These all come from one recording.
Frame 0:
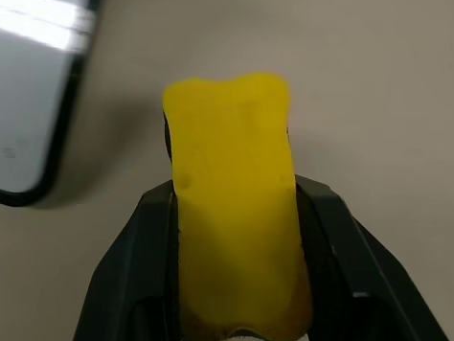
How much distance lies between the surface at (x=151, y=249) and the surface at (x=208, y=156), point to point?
3 centimetres
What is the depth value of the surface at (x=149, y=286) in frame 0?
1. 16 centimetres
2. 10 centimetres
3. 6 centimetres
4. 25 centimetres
3. 6 centimetres
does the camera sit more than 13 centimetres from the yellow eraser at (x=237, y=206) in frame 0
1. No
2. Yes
1. No
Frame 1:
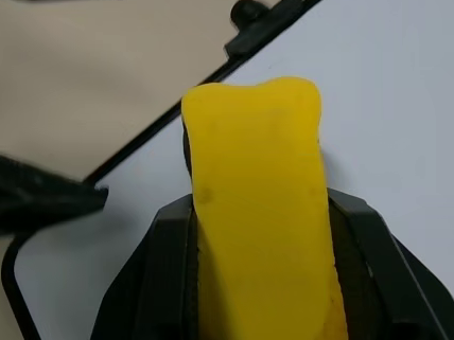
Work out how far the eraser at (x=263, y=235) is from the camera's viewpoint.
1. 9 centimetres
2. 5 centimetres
1. 9 centimetres
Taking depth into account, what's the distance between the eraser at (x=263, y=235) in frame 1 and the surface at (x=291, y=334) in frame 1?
2 centimetres
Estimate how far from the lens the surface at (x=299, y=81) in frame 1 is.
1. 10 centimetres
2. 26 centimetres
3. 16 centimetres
1. 10 centimetres
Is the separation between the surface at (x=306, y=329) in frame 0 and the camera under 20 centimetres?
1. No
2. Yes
2. Yes
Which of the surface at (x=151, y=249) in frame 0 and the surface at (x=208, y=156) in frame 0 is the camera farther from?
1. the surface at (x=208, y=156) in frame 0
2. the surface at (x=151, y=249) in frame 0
1. the surface at (x=208, y=156) in frame 0
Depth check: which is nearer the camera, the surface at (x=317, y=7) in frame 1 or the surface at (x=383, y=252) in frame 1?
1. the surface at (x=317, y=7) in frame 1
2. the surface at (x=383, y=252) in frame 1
2. the surface at (x=383, y=252) in frame 1
